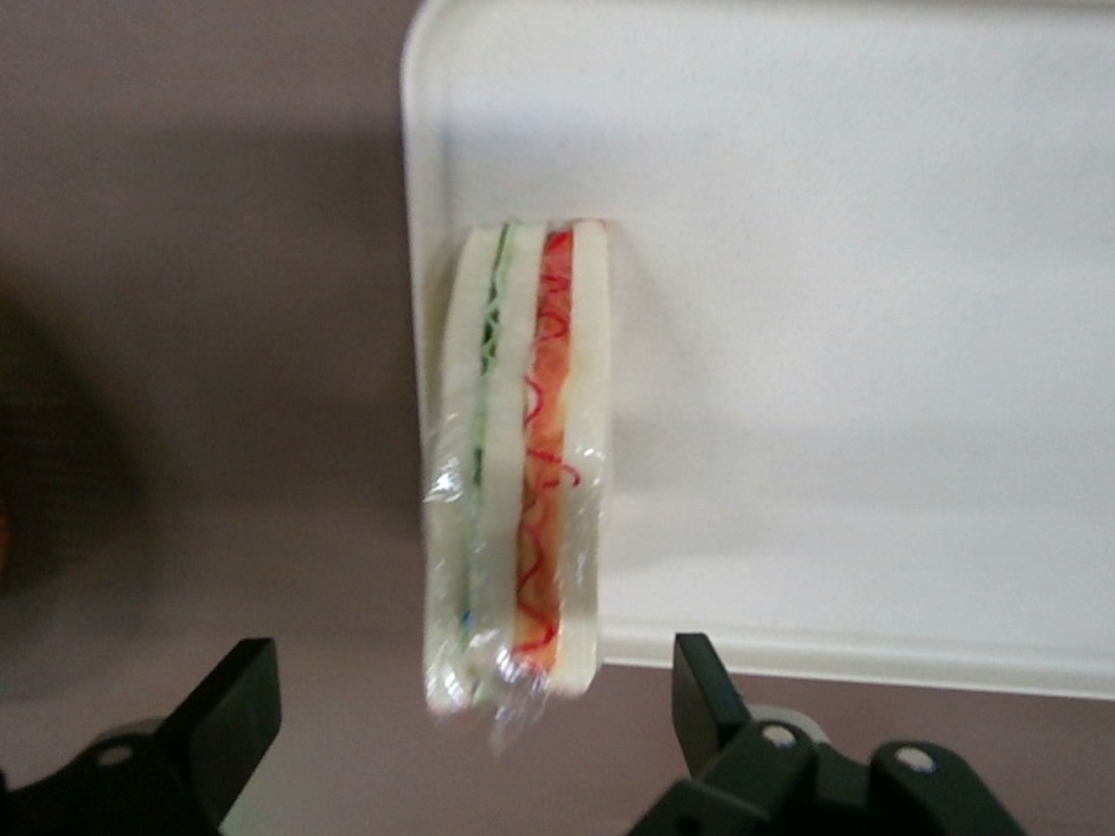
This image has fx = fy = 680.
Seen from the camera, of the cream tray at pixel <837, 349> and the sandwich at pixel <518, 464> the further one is the cream tray.
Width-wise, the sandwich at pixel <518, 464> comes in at 5.1 cm.
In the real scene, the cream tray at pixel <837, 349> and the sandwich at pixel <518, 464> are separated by 13.1 cm, point to point.
